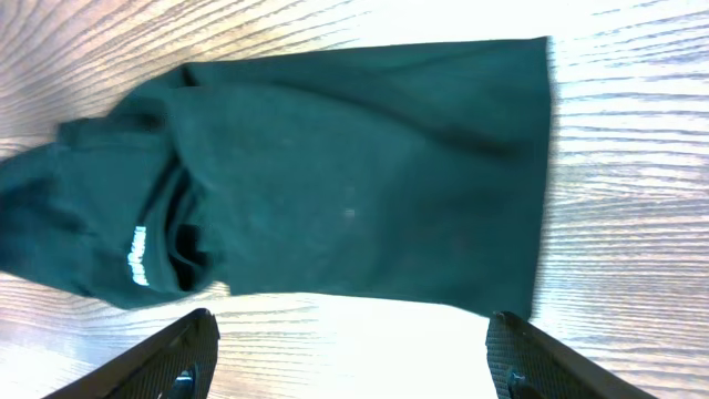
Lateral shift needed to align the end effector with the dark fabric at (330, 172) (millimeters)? 15 mm left
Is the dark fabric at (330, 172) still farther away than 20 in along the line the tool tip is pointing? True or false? false
